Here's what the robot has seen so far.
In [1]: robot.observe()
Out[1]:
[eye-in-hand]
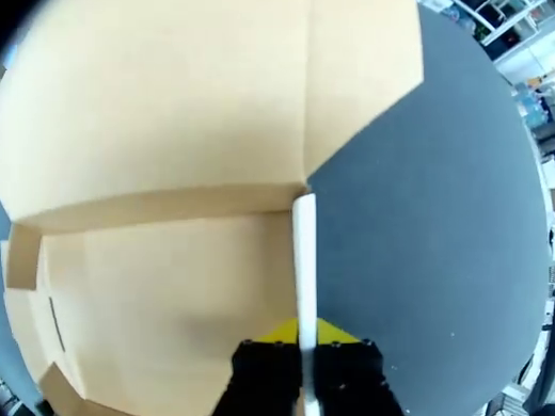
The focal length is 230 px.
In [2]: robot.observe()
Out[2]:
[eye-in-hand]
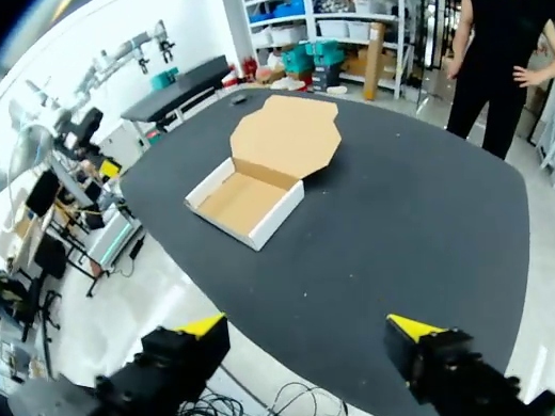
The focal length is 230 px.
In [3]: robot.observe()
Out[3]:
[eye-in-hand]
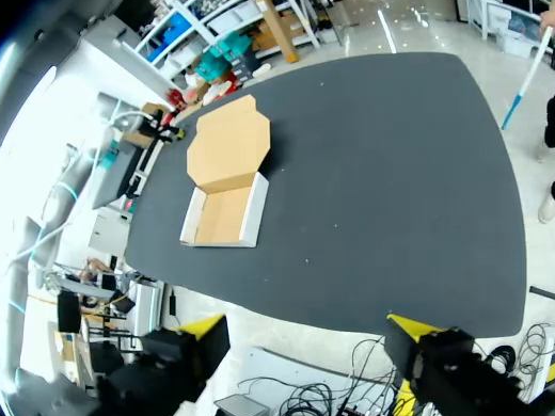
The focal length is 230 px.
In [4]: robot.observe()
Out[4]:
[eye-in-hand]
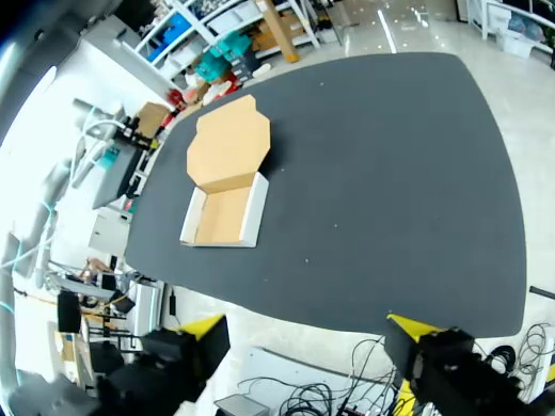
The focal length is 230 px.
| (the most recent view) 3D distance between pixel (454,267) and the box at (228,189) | 18.7 inches. |
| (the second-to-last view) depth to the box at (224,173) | 19.1 inches. |
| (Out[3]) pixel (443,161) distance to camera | 11.6 inches. |
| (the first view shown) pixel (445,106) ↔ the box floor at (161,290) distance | 10.7 inches. |
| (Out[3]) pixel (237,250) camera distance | 17.3 inches. |
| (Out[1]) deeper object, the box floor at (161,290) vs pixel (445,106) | Pixel (445,106). |
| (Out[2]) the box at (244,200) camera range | 18.0 inches. |
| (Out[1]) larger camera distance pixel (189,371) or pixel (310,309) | Pixel (189,371). |
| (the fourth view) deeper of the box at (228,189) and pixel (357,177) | The box at (228,189). |
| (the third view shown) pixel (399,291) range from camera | 10.3 inches. |
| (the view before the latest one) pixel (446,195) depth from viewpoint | 10.8 inches. |
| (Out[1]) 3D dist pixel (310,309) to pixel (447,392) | 7.4 inches. |
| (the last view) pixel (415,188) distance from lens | 12.1 inches. |
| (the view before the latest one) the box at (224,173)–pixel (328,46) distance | 98.2 inches. |
